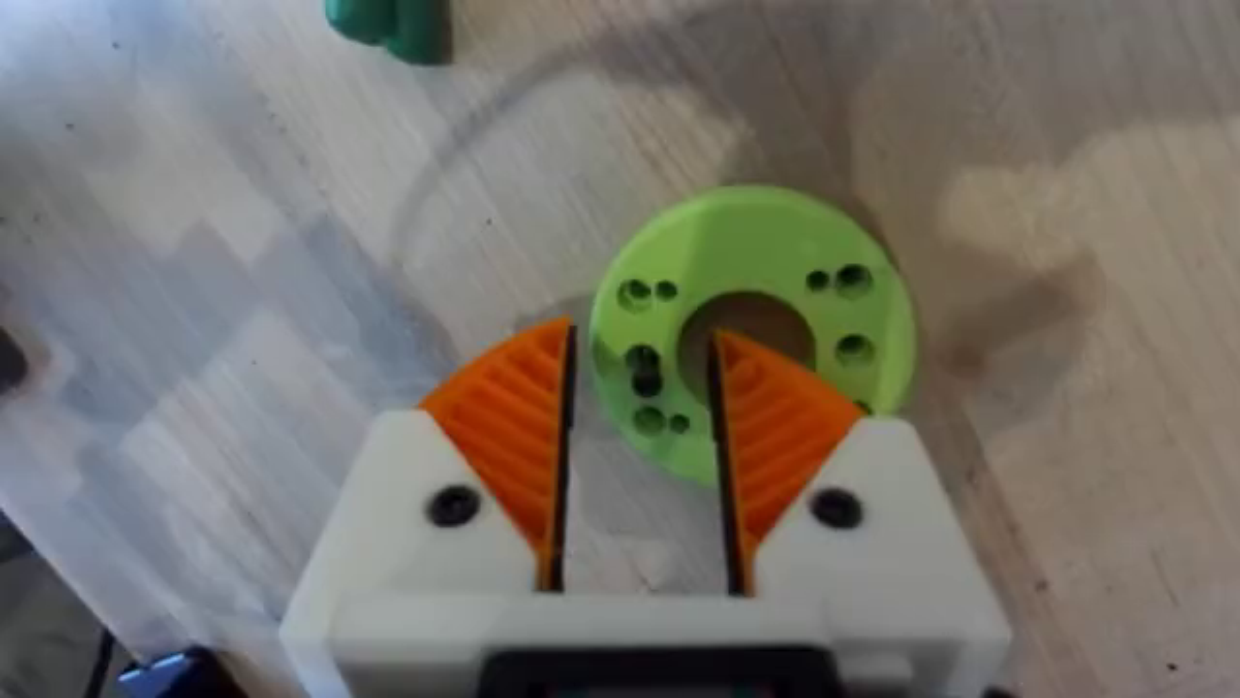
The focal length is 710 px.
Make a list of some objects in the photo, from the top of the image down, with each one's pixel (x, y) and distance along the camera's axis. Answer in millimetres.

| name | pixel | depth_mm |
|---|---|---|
| green plastic ring | [795, 249] | 178 |
| black object | [642, 361] | 195 |
| black object | [458, 505] | 97 |
| black object | [832, 507] | 95 |

